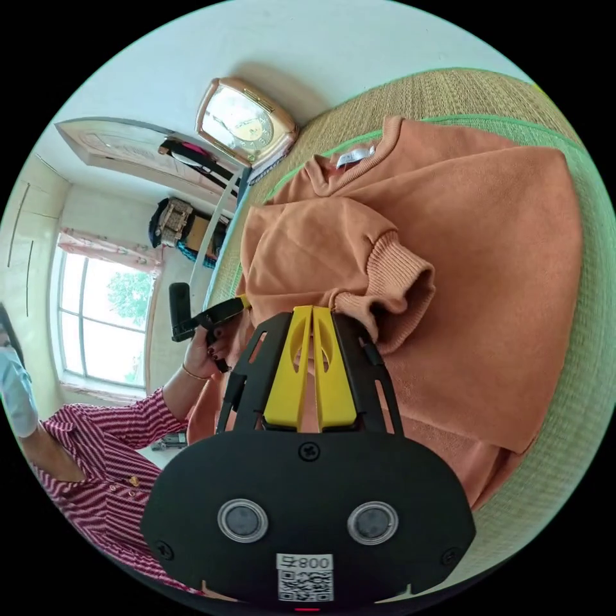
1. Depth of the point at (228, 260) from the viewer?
It's about 57.4cm away.
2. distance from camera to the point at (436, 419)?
It's roughly 9.3cm from the lens.
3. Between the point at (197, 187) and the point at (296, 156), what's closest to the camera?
That would be the point at (296, 156).
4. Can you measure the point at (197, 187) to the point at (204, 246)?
Around 113.6cm.
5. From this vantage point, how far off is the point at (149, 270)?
About 178.3cm from the camera.
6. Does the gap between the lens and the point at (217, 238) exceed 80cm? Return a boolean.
True
